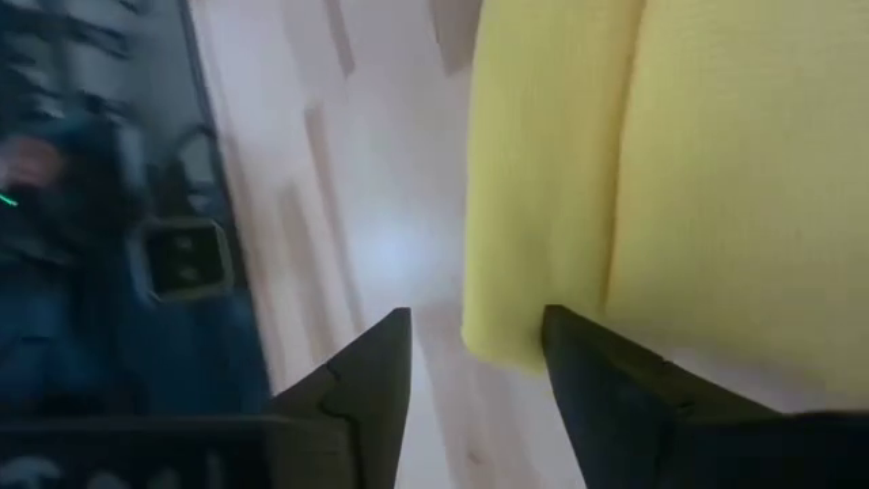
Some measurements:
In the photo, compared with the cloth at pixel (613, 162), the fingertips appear lower.
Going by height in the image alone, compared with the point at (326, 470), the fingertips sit higher.
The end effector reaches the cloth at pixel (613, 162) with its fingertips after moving 3.2 cm right, 3.8 cm up and 0.9 cm forward.
